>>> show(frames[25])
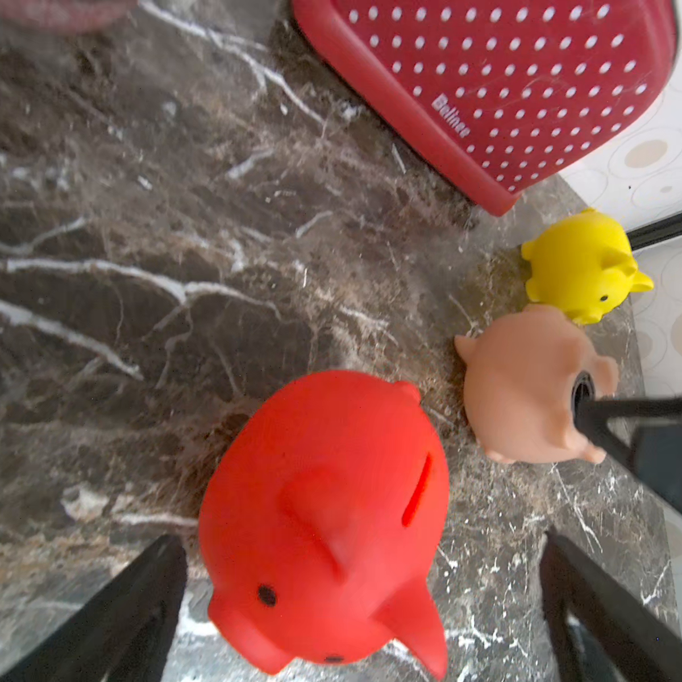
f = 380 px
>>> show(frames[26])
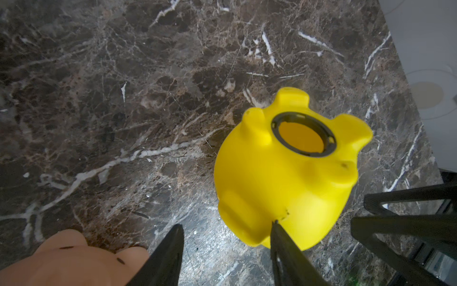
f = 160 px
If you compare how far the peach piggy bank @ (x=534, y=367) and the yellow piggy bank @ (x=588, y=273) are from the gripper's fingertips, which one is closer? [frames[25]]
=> peach piggy bank
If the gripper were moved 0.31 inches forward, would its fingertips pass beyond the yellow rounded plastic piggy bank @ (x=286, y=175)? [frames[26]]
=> no
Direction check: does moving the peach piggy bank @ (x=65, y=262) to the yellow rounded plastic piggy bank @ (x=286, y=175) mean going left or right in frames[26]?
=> right
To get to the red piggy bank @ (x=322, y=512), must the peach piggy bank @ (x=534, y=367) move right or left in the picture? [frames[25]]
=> left
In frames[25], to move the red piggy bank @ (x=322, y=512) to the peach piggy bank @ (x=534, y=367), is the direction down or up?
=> up
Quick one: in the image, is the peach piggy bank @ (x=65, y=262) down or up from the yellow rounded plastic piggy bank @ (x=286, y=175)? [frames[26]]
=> down
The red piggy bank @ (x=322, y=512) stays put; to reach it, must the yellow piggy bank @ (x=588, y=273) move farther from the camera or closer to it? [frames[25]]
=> closer
